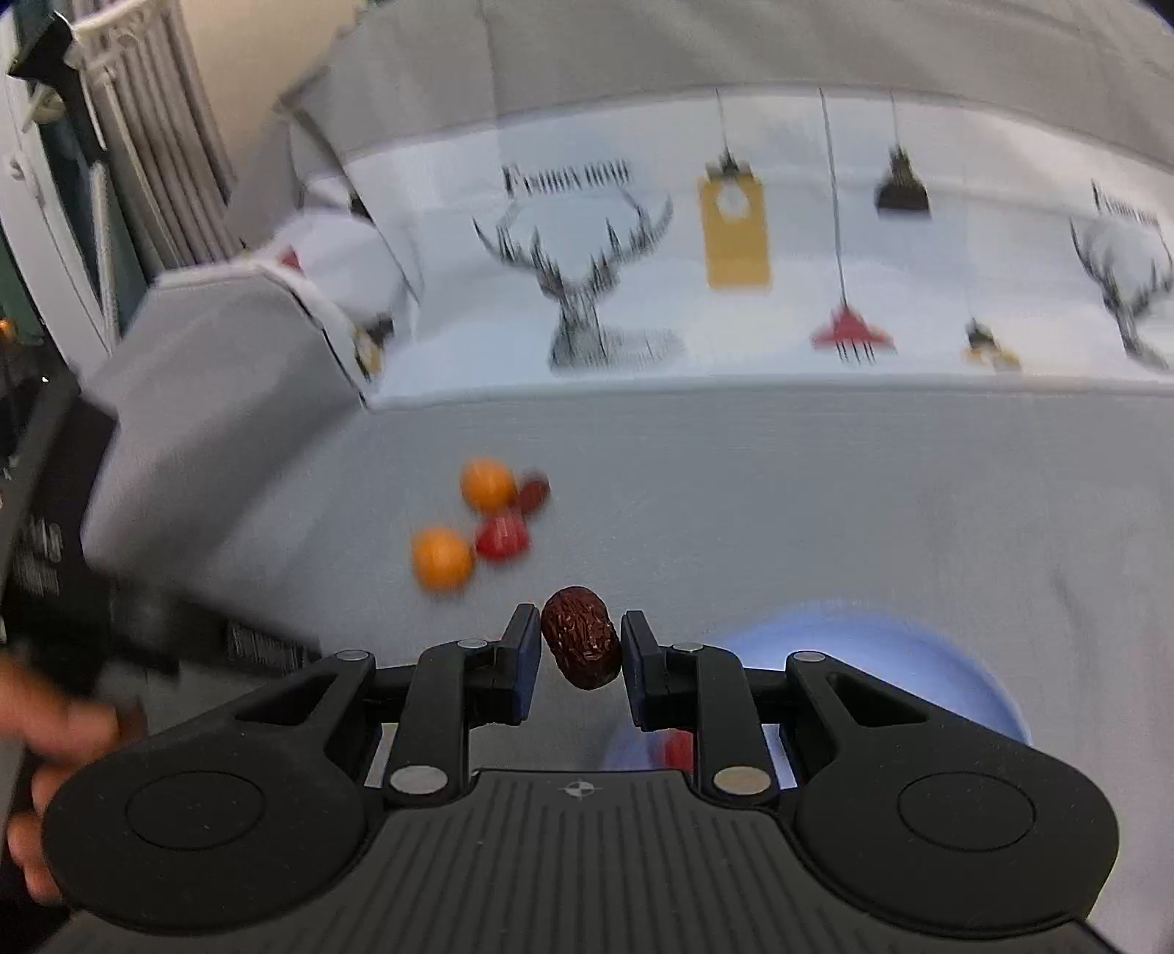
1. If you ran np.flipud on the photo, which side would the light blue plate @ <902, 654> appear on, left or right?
right
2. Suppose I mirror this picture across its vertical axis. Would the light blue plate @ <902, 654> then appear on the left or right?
left
